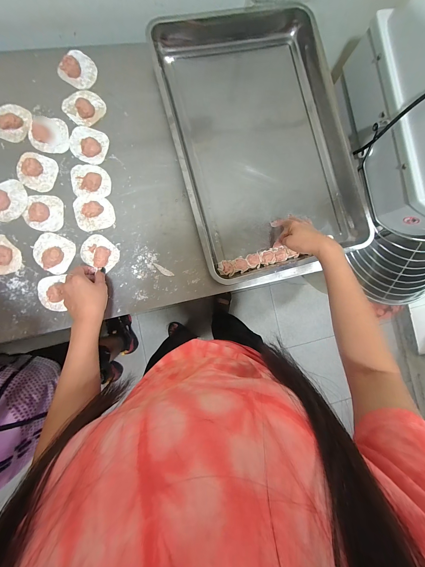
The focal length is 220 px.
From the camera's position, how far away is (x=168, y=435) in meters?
0.168

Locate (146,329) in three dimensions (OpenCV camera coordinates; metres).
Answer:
(-0.352, 0.245, 1.231)

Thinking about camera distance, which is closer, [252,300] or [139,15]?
[139,15]

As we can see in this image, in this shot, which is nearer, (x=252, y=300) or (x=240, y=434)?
(x=240, y=434)

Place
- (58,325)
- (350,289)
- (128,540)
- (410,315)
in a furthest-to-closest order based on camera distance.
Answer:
(410,315) > (58,325) > (350,289) > (128,540)

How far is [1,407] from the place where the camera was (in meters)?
0.414

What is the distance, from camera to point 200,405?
7.39 inches

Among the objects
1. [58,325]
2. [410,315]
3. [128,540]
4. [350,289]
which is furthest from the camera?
[410,315]

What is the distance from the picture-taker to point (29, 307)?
0.481 metres

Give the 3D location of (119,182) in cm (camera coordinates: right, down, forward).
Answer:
(-20.4, -22.4, 49.6)

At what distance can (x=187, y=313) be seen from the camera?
1284mm

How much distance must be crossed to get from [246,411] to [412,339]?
169.0cm

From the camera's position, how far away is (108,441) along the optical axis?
0.170 m

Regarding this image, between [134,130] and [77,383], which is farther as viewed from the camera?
[134,130]

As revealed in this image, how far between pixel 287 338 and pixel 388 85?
3.838 feet

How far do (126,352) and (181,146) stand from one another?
101.2cm

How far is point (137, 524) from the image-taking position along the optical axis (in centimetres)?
13.8

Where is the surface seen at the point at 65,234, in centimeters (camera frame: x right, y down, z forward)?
(-31.1, -10.5, 49.0)

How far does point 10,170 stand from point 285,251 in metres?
0.603

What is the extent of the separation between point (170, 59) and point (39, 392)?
0.791m

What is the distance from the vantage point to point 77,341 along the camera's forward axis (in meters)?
0.383

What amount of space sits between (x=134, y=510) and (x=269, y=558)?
82mm

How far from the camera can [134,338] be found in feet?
4.044
